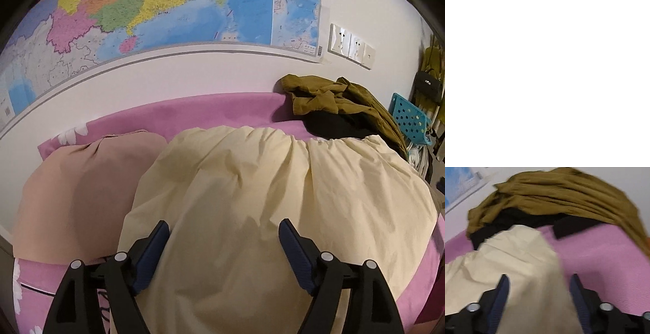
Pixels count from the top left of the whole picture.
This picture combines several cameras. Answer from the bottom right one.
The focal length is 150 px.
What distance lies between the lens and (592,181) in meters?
0.30

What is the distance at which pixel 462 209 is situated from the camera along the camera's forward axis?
459mm

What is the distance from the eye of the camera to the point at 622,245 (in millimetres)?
204

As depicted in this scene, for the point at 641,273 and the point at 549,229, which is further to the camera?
the point at 549,229

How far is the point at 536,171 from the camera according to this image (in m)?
0.34

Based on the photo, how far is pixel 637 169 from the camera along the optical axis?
0.44 meters

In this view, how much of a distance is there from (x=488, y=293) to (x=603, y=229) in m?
0.22

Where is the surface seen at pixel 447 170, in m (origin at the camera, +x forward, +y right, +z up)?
(0.367, -0.317, 0.255)

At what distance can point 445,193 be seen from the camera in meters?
0.41

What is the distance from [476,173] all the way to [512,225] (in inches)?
8.98

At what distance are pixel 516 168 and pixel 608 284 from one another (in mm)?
409

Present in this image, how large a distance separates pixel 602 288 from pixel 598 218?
0.439 feet

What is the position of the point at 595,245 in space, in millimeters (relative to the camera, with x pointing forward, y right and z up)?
(229, 74, 7)

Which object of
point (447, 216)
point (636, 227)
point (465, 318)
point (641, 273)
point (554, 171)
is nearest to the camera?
point (465, 318)

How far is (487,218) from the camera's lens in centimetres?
36.2

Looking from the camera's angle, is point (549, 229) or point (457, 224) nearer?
point (549, 229)

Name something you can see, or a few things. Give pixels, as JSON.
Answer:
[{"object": "yellow garment", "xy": [513, 268]}]

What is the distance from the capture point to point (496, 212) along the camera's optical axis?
13.72 inches
